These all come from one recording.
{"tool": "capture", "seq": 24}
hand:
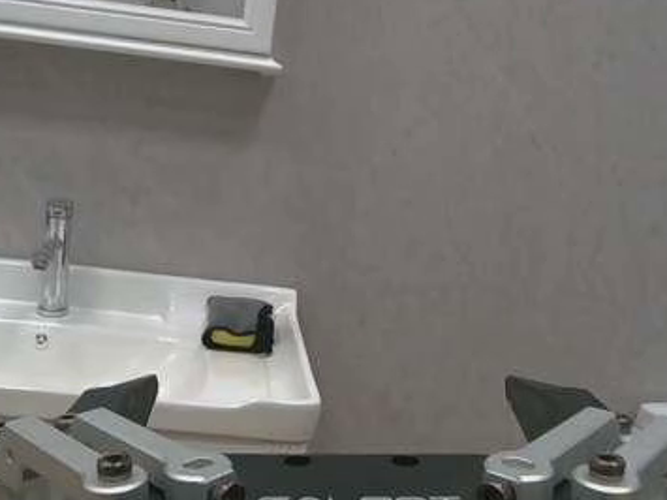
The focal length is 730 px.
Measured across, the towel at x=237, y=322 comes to 105 mm.
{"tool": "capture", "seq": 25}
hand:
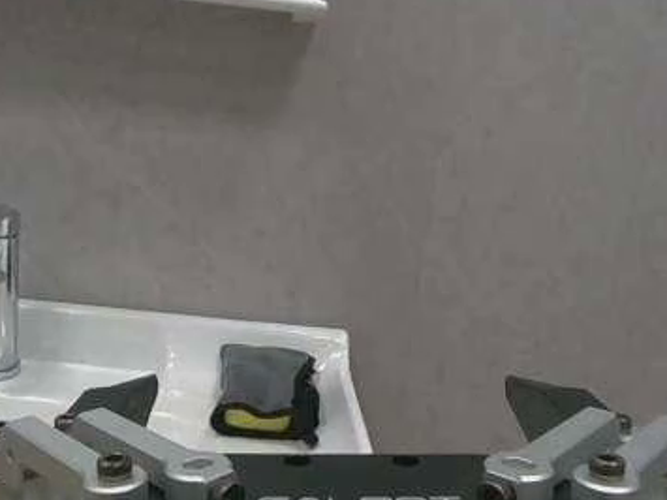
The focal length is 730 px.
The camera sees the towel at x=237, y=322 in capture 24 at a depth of 1138 mm.
